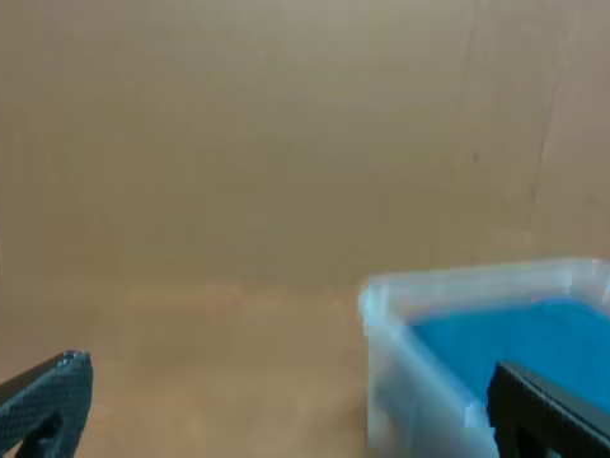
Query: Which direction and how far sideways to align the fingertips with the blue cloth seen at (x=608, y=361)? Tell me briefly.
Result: Approximately 227 millimeters to the right.
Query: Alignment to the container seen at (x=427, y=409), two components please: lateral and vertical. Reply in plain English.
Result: 91 millimeters to the right and 149 millimeters down to line up with the container.
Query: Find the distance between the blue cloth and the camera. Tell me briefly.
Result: Estimated at 289 millimeters.
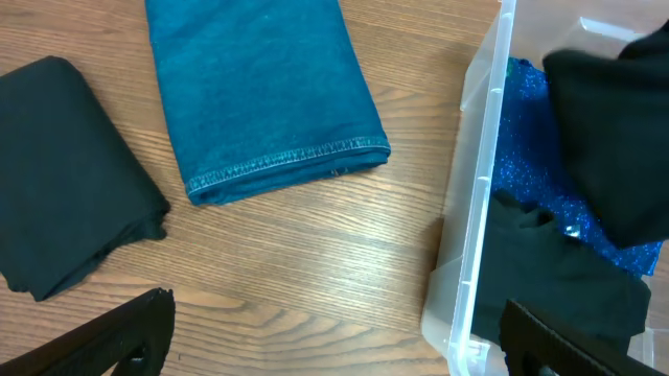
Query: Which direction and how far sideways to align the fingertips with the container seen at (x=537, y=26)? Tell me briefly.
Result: Approximately 214 millimeters to the right.
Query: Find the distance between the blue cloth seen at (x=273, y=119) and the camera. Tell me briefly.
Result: Estimated at 342 millimeters.
